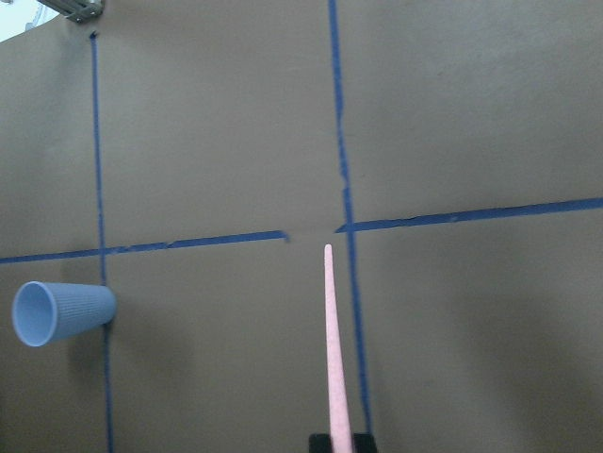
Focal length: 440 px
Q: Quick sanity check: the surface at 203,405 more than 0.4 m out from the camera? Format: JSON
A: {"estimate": true}
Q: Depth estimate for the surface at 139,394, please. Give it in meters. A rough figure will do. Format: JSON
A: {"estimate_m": 0.61}
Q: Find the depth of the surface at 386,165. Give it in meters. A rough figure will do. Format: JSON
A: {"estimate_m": 0.48}
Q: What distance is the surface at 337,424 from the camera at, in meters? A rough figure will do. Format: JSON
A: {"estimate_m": 0.16}
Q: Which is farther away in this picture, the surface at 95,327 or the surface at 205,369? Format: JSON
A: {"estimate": "surface at 95,327"}
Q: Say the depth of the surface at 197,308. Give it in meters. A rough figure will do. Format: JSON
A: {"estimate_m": 0.58}
